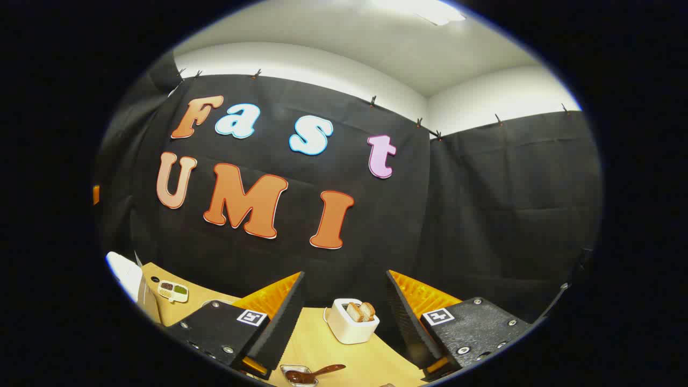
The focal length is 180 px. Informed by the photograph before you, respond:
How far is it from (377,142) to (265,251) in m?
0.939

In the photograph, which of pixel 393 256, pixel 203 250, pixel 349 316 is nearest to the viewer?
pixel 349 316

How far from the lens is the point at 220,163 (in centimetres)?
68.1

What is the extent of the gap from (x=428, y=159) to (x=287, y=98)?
1.087 meters

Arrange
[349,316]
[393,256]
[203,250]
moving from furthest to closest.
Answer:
[393,256] > [203,250] > [349,316]

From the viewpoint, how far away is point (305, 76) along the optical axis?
3.700 feet

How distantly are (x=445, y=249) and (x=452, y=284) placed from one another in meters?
0.247

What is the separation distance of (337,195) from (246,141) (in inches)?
22.67

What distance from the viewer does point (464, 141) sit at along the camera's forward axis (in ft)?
3.162

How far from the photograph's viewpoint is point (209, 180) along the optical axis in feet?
2.162

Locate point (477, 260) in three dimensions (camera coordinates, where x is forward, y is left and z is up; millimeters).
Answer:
(654, -699, -378)

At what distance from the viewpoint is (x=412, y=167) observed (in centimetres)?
110.3

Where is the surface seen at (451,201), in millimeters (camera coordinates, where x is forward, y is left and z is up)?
(935, -662, -32)

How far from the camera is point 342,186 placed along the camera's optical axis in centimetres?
91.0

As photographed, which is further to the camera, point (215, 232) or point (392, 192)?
point (392, 192)

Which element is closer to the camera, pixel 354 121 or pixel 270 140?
pixel 270 140

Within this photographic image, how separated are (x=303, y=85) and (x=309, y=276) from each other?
1283 mm

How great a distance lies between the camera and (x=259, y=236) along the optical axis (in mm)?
738

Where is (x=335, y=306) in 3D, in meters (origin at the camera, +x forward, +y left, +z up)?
(0.546, 0.038, -0.478)

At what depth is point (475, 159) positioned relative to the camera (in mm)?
857

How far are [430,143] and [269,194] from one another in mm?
1256

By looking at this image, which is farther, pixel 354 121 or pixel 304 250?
pixel 354 121

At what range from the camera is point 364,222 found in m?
0.925
